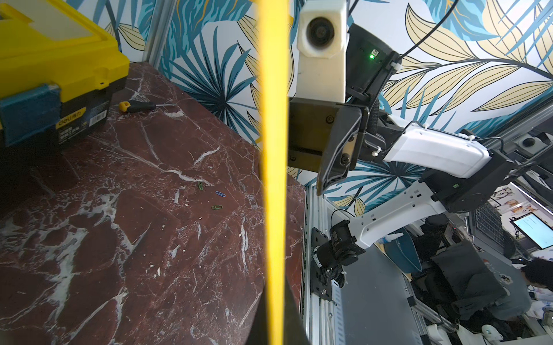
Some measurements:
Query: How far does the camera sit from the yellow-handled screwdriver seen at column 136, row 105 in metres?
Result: 0.477 metres
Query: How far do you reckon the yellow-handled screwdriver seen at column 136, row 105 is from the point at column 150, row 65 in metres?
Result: 0.246 metres
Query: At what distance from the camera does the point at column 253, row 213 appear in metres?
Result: 0.537 metres
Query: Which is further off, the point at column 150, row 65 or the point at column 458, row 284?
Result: the point at column 458, row 284
